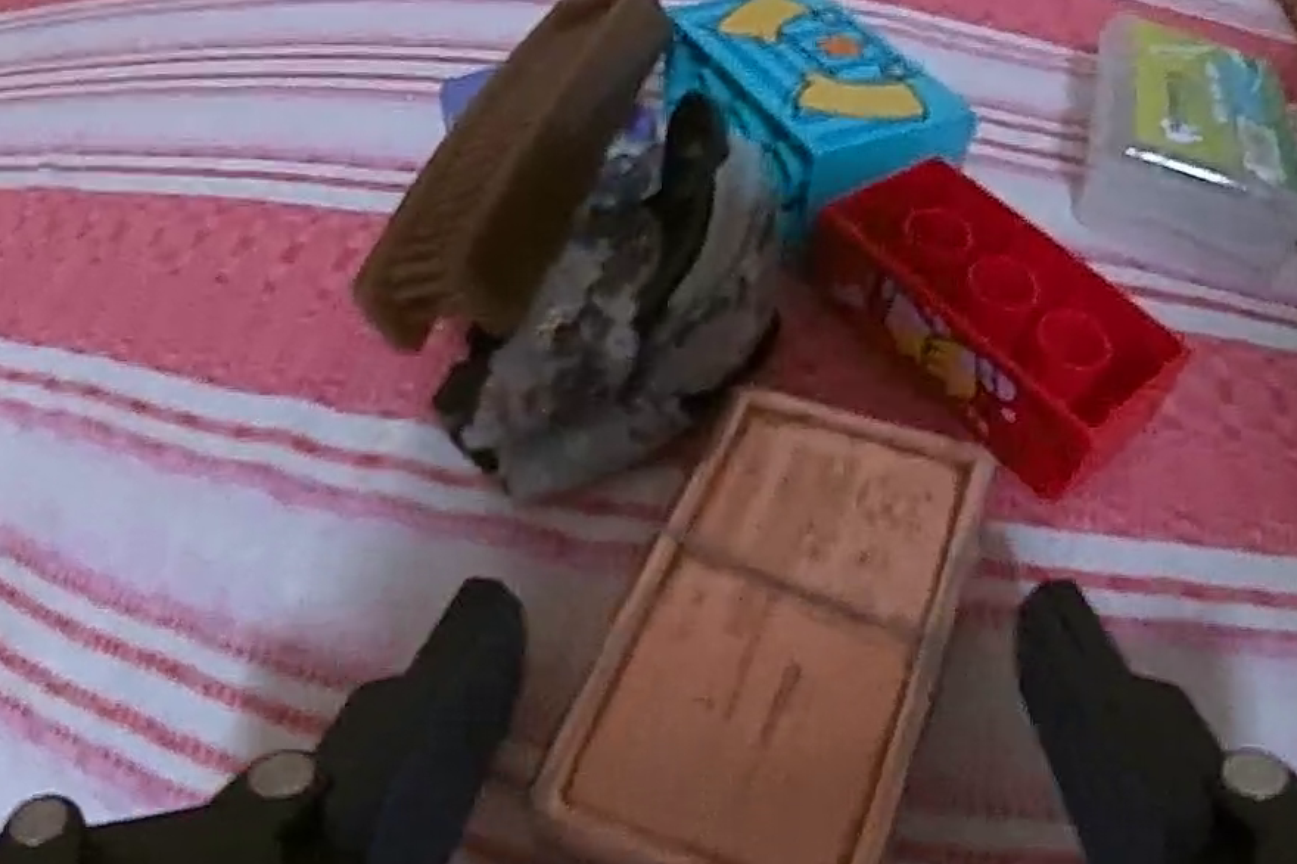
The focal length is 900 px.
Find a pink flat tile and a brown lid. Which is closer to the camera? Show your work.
Pink flat tile: pixel (780, 656), depth ≈ 10.8 cm
Brown lid: pixel (515, 155), depth ≈ 13.3 cm
Comparison: 10.8 < 13.3
Closer to the camera: pink flat tile
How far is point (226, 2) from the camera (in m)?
0.258
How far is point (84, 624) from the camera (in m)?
0.116
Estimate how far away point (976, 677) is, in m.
0.125
